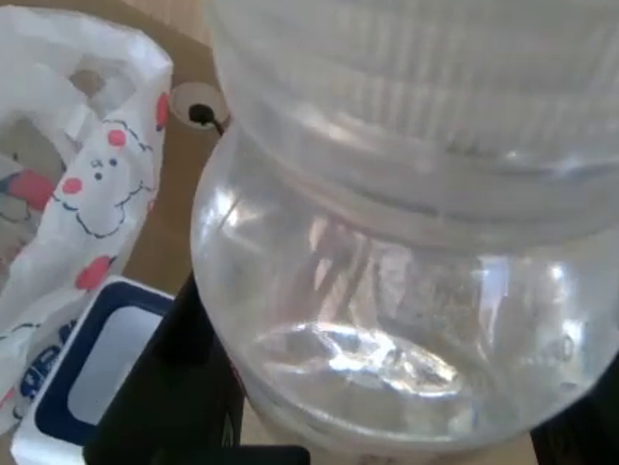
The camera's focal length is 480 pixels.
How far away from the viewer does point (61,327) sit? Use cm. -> Around 26.4 cm.
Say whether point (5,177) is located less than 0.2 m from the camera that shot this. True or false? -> false
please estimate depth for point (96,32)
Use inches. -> Estimated at 12.7 in.
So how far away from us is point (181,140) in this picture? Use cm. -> Depth: 44.1 cm.
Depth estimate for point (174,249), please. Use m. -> It's 0.383 m away.
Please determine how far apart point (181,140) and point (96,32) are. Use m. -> Just about 0.131 m.
